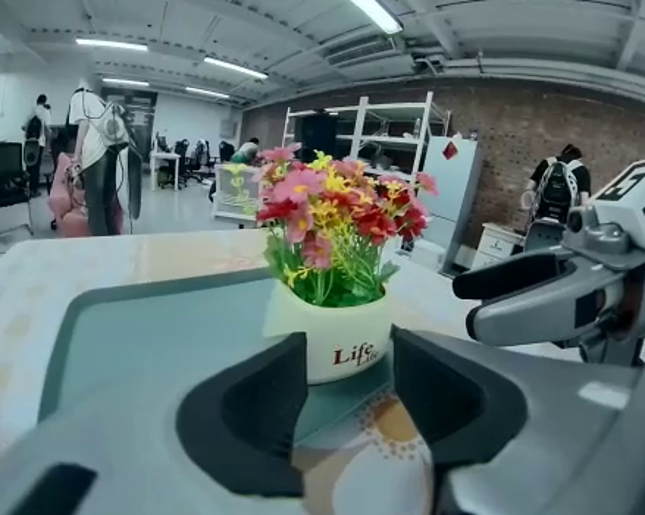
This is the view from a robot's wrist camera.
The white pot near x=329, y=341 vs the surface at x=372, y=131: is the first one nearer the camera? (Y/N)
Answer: Y
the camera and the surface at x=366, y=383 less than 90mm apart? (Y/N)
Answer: N
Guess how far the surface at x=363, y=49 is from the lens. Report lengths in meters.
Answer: 1.999m
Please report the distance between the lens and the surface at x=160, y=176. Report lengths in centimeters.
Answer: 386.5cm
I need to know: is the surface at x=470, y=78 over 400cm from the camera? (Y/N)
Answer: N
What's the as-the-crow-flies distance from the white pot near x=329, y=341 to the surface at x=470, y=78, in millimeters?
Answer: 3221mm
